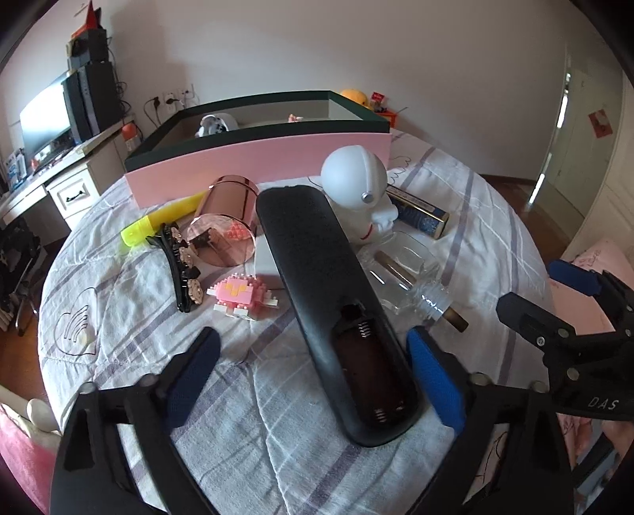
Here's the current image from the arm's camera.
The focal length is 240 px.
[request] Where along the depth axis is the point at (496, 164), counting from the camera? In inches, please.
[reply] 66.8 inches.
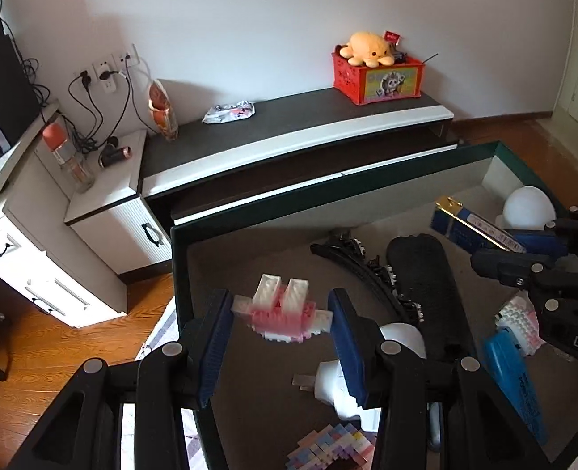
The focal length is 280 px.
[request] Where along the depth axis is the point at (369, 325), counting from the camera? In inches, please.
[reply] 3.6 inches.
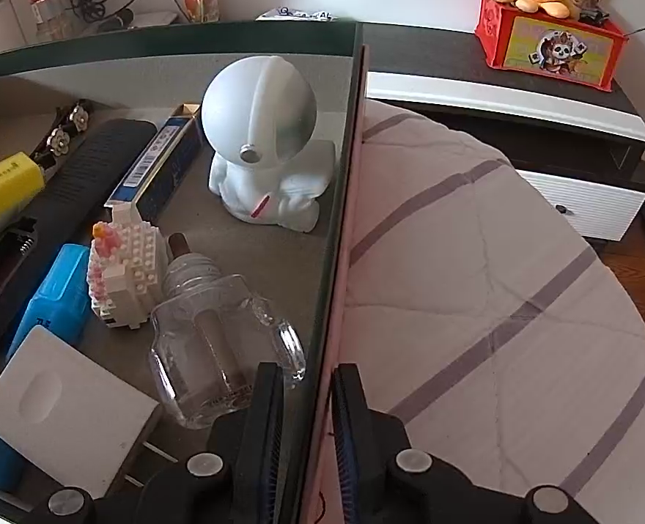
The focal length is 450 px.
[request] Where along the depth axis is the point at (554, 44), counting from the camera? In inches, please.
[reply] 32.5 inches.
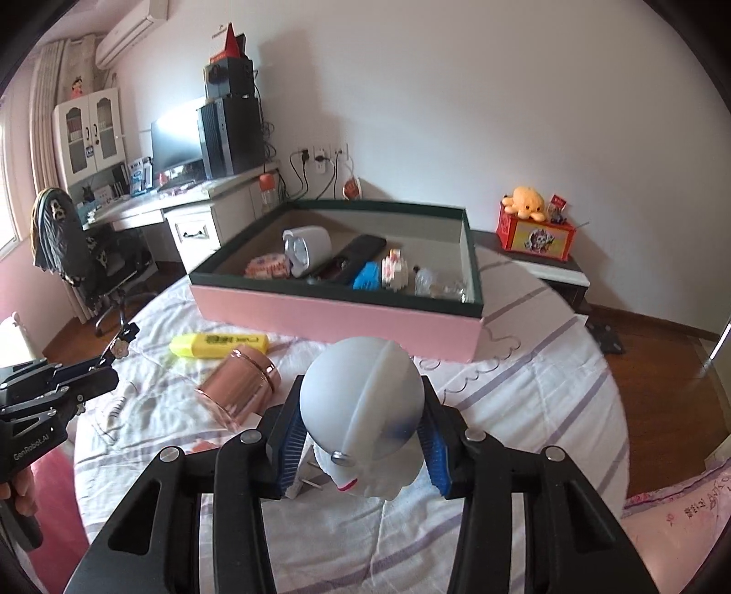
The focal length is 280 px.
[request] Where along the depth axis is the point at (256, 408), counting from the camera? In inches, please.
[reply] 7.0 inches.
